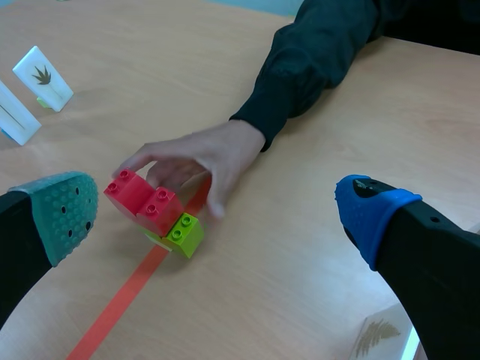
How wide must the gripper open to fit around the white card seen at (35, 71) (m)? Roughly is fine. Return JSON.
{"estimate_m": 0.05}
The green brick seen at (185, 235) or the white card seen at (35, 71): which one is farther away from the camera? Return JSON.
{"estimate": "white card"}
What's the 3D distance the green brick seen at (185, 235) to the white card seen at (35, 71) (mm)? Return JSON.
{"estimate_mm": 375}
